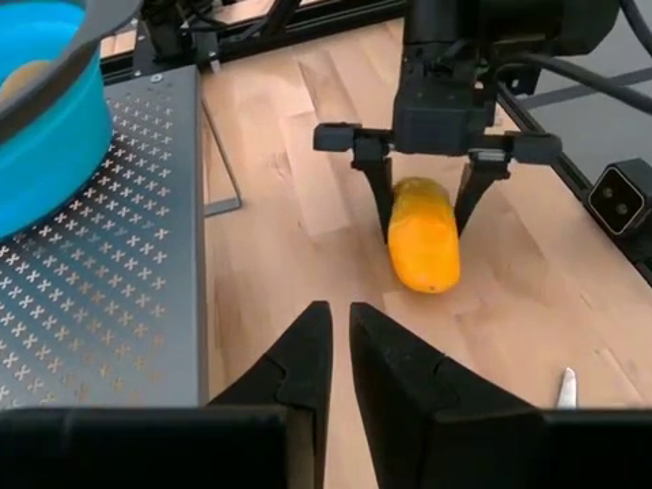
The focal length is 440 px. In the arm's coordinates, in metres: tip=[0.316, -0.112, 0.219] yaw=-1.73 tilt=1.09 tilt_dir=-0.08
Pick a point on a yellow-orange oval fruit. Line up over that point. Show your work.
Yellow-orange oval fruit: at (423, 228)
Where the gripper would land: (357, 420)
Offset right in the image ≈ 0.058 m
Offset up in the image ≈ 0.179 m
Image right, in the arm's axes = (cos(yaw), sin(yaw)) = (cos(-1.73), sin(-1.73)) = (-0.159, -0.987)
Image up, in the arm's axes = (-sin(yaw), cos(yaw)) = (0.987, -0.159)
Move = offset right * image right + offset up * image up = 0.058 * (-0.159, -0.987) + 0.179 * (0.987, -0.159) = (0.167, -0.086) m
Goal = tip + move = (0.316, -0.112) + (0.167, -0.086) = (0.483, -0.198) m
Length of the move = sqrt(0.167^2 + (-0.086)^2) = 0.188 m
Already lined up (within 0.02 m)? 0.188 >= 0.02, so no
